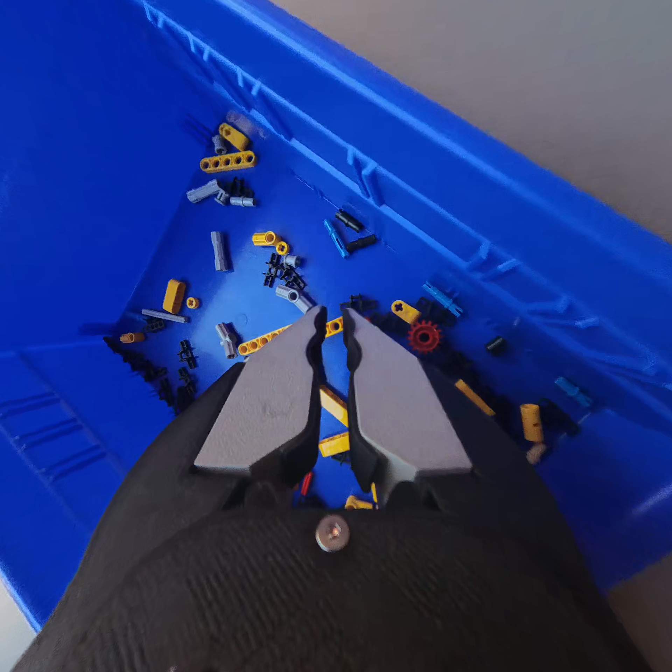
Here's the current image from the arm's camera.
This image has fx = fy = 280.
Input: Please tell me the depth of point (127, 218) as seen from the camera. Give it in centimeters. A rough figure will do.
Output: 18 cm
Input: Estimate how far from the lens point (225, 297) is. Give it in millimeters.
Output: 188 mm
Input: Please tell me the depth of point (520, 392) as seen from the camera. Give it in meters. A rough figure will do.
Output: 0.14 m
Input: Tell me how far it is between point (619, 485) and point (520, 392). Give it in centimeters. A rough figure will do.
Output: 5 cm
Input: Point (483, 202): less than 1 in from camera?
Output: no
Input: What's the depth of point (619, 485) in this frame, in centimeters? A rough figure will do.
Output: 10 cm
